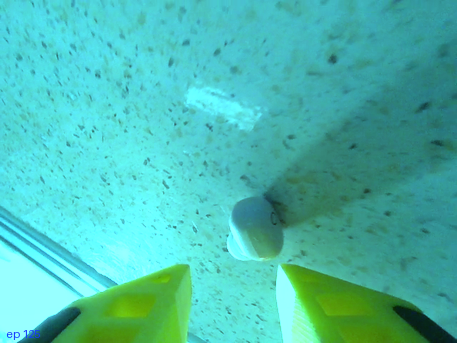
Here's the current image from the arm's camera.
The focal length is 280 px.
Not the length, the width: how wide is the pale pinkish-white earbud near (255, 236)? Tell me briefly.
Probably around 0.7 inches.
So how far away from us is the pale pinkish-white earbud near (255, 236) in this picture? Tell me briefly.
I'd estimate 3.3 inches.
